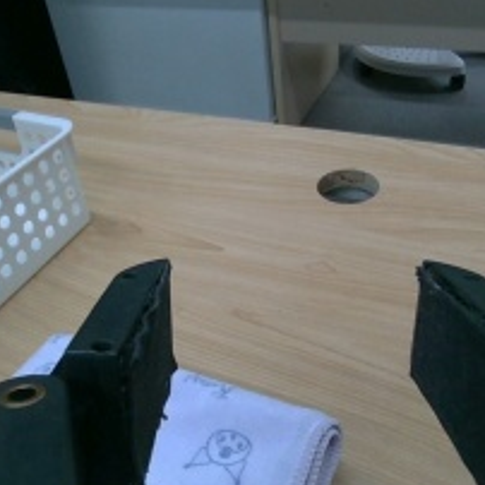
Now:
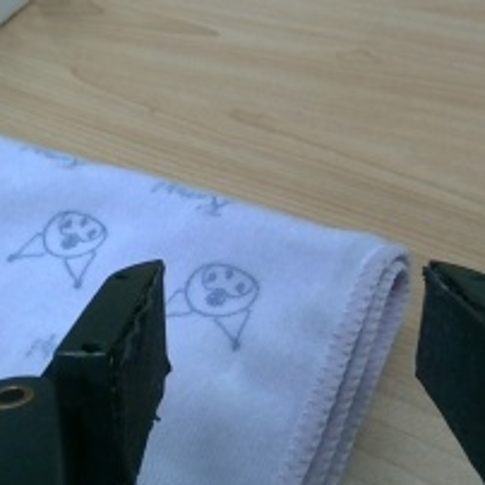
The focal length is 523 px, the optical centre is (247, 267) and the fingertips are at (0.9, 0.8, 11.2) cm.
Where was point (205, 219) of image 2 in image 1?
[217, 401]
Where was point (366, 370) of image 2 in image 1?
out of view
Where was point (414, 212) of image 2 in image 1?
[355, 384]
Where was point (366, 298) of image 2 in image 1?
[311, 453]
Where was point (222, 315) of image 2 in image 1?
[229, 464]
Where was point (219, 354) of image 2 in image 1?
out of view
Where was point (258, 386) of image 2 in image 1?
out of view
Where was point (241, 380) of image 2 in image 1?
out of view
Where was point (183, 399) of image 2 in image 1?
out of view
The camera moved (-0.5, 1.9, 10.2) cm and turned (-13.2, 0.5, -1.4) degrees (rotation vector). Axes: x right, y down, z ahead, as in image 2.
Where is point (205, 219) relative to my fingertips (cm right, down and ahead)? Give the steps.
Same point in image 1: (217, 401)
Lens distortion: small
Without the rotation = (217, 401) rotated by (13.2, -0.5, 1.4) degrees = (212, 277)
Disparity in y = 277 - 219 = 58 px
Pixels from centre = 277 - 267 = 10 px
Depth = (focal length * move down - pixels from centre * move ahead) / disparity = (523 * 1.9 - 10 * 10.2) / 58 = (993.7 - 102) / 58 = 891.7 / 58 = 15.4 cm
Right of the camera = (x - centre x) * depth / focal length = (205 - 247) * 15.4 / 523 = -1.2 cm
Down from the camera = (y - centre y) * depth / focal length = (219 - 267) * 15.4 / 523 = -1.4 cm
Offset = (right, down, depth) - fingertips = (-1.2, -1.4, 15.4) - (0.9, 0.8, 11.2) = (-2.1, -2.2, 4.2) cm
Would the fingertips close on that exact spot? no
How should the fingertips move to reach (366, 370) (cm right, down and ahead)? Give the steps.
Same point in image 1: out of view, so can't triangulate
Estimated depth ≈ 12.7 cm
Right of the camera = (x - centre x) * depth / focal length = (366 - 247) * 12.7 / 523 = 2.9 cm
Down from the camera = (y - centre y) * depth / focal length = (370 - 267) * 12.7 / 523 = 2.5 cm
Offset = (right, down, depth) - fingertips = (2.9, 2.5, 12.7) - (0.9, 0.8, 11.2) = (2.0, 1.7, 1.5) cm
Would the fingertips close on that exact spot? no
